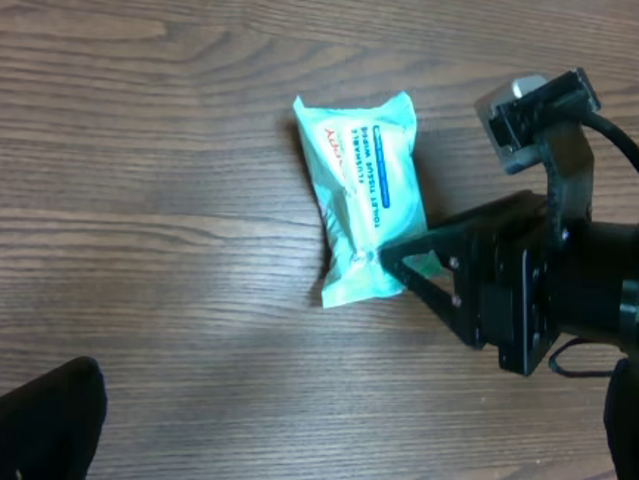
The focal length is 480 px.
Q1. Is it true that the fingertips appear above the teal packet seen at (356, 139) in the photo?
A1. No.

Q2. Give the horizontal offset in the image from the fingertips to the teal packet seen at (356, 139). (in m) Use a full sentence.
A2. Seen from the wrist camera, the teal packet seen at (356, 139) is offset from the fingertips by 0.005 m right.

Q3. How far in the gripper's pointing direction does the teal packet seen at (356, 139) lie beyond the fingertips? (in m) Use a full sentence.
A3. In the gripper's forward direction, the gap from the tips to the teal packet seen at (356, 139) measures 0.201 m.

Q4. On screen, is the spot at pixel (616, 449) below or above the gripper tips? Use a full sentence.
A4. In the photo, the spot at pixel (616, 449) is below the gripper tips.

